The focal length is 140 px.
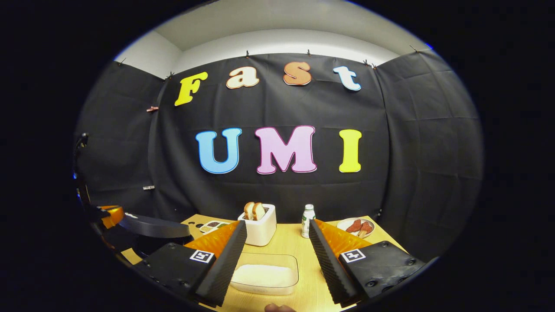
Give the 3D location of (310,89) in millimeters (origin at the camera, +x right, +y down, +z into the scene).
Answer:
(217, -539, 817)

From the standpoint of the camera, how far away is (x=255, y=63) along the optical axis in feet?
2.608

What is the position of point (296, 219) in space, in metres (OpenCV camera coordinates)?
(0.117, 0.443, 0.821)

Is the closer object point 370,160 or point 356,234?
point 356,234

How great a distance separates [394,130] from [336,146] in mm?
524

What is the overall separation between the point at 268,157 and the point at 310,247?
1.969 feet

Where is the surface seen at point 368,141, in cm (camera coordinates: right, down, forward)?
(62.4, -14.6, 80.8)

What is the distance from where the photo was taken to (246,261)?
39.3 centimetres

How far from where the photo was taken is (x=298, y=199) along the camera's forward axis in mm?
820

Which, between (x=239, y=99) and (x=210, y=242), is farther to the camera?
(x=239, y=99)

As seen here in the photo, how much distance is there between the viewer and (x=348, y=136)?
2.663 ft

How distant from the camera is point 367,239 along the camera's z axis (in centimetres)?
43.2

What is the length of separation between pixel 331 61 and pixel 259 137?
97.2 cm

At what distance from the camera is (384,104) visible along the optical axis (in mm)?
790

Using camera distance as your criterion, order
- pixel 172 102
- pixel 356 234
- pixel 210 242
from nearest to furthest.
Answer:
pixel 210 242, pixel 356 234, pixel 172 102

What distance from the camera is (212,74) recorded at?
0.766 metres

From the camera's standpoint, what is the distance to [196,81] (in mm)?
749

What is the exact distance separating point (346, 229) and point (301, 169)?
1.576 feet

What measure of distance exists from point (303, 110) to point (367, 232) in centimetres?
87.0

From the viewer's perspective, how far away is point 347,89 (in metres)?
0.811

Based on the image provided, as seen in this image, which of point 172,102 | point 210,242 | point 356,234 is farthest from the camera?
point 172,102

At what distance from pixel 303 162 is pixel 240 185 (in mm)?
412
